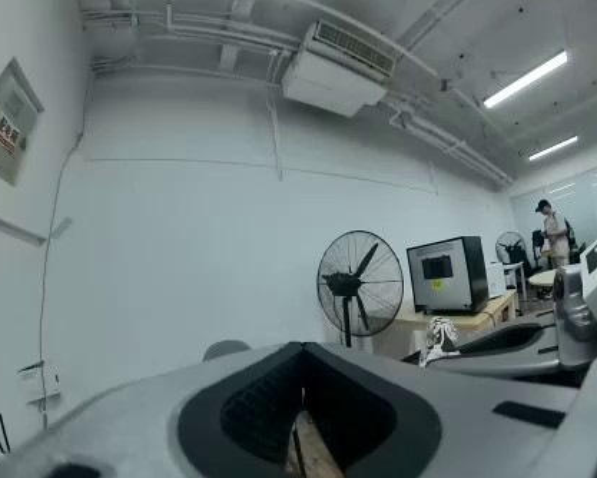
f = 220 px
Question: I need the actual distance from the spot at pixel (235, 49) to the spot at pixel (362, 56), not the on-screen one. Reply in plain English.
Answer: The distance of the spot at pixel (235, 49) from the spot at pixel (362, 56) is about 1.23 meters.

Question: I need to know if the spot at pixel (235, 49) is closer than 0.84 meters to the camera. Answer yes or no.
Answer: no

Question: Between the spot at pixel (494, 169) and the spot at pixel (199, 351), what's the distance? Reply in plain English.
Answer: A straight line from the spot at pixel (494, 169) to the spot at pixel (199, 351) would be 5.73 meters long.

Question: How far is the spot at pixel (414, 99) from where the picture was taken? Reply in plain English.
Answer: In this image, the depth of the spot at pixel (414, 99) is roughly 2.33 meters.

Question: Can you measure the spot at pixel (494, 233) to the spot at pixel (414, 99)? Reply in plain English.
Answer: The 3D distance between the spot at pixel (494, 233) and the spot at pixel (414, 99) comes to 3.77 meters.

